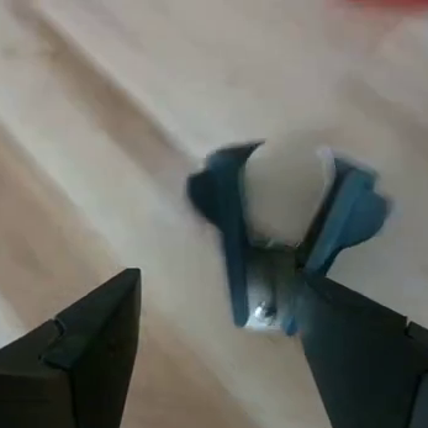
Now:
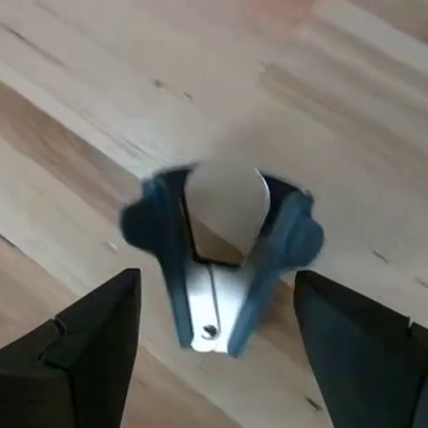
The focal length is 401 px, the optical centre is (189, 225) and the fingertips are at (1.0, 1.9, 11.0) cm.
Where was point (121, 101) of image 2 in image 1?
[196, 90]
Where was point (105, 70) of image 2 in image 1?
[185, 61]
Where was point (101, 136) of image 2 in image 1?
[173, 120]
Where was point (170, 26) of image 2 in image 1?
[256, 28]
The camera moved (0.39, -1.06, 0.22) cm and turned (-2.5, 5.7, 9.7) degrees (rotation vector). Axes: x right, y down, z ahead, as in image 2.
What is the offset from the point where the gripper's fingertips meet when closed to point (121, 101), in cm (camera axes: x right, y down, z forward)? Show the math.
In image 1: (196, 90)
Lens distortion: small
With the camera's turn undone = (196, 90) rotated by (2.5, -5.7, -9.7) degrees = (131, 74)
Shift in y = 74 − 101 = -27 px
Pixels from centre = 74 − 225 = -151 px
Depth = (focal length × move down − pixels from centre × move ahead) / shift = (401 × (-1.06) − (-151) × 0.22) / (-27) = (-425.06 − (-33.22)) / (-27) = -391.84 / (-27) = 14.5 cm
Right of the camera = (x − centre x) × depth / focal length = (121 − 189) × 14.5 / 401 = -2.5 cm
Down from the camera = (y − centre y) × depth / focal length = (101 − 225) × 14.5 / 401 = -4.5 cm
From the fingertips = (right, down, depth) − fingertips = (-2.5, -4.5, 14.5) − (1.0, 1.9, 11.0) = (-3.5, -6.4, 3.5) cm
If I closed now, would that point be between the fingertips? no
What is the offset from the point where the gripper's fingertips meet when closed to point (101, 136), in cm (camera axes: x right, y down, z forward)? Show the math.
In image 1: (173, 120)
Lens distortion: small
With the camera's turn undone = (173, 120) rotated by (2.5, -5.7, -9.7) degrees = (113, 108)
Shift in y = 108 − 136 = -28 px
Pixels from centre = 108 − 225 = -117 px
Depth = (focal length × move down − pixels from centre × move ahead) / shift = (401 × (-1.06) − (-117) × 0.22) / (-28) = (-425.06 − (-25.74)) / (-28) = -399.32 / (-28) = 14.3 cm
Right of the camera = (x − centre x) × depth / focal length = (101 − 189) × 14.3 / 401 = -3.1 cm
Down from the camera = (y − centre y) × depth / focal length = (136 − 225) × 14.3 / 401 = -3.2 cm
From the fingertips = (right, down, depth) − fingertips = (-3.1, -3.2, 14.3) − (1.0, 1.9, 11.0) = (-4.1, -5.1, 3.3) cm
If I closed now, would that point be between the fingertips? no
